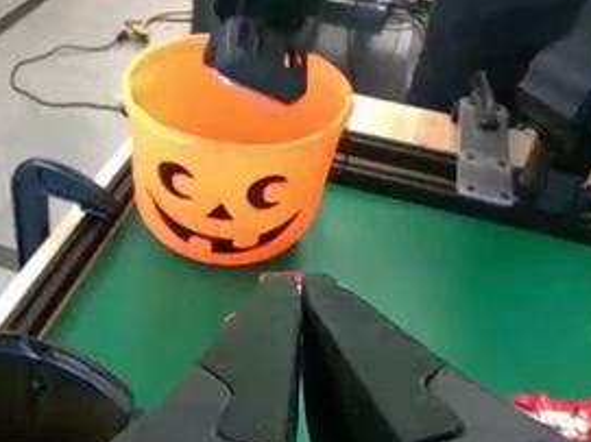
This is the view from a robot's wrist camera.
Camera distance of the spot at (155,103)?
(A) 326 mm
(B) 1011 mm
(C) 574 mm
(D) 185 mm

(C) 574 mm

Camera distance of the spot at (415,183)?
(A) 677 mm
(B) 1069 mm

(A) 677 mm

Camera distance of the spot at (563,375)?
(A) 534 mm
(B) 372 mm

(A) 534 mm

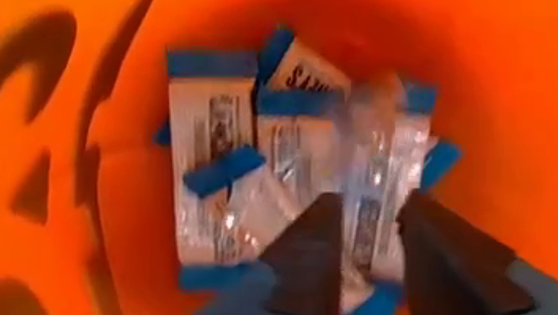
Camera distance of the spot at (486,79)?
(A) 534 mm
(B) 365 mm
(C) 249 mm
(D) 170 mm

(D) 170 mm

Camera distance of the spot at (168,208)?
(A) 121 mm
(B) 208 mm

(B) 208 mm

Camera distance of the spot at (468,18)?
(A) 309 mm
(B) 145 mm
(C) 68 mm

(B) 145 mm

